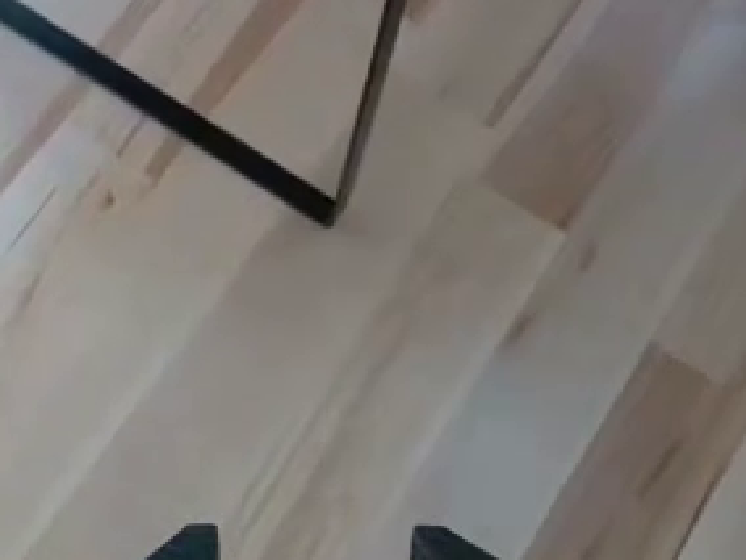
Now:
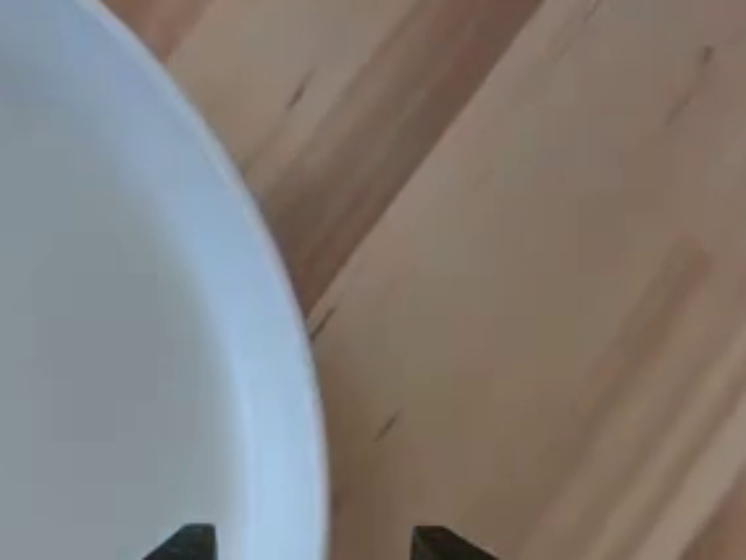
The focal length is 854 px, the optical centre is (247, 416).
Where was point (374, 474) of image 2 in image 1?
out of view
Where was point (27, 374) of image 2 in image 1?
out of view
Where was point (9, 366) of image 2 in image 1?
out of view
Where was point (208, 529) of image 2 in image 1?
on the gripper
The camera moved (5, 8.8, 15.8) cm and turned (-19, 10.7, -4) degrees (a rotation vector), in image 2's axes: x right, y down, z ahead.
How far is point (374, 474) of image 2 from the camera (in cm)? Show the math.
In image 1: out of view, so can't triangulate
Estimated depth ≈ 15.9 cm
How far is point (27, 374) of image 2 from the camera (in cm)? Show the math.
In image 1: out of view, so can't triangulate
Estimated depth ≈ 14.2 cm
